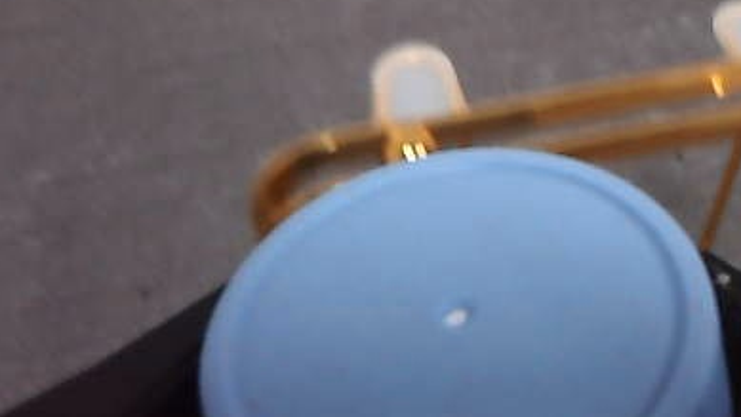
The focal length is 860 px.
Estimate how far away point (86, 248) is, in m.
0.379
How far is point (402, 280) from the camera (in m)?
0.096
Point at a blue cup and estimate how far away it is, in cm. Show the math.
Pixel: (465, 366)
Opposite edges: (202, 357), (722, 357)
Span in the image = 722 - 202 = 520 px
Real span ~ 5.3 cm
Distance from the camera = focal length * real span / span in the image = 860 * 5.3 / 520 = 8.8 cm
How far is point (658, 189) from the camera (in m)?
0.402
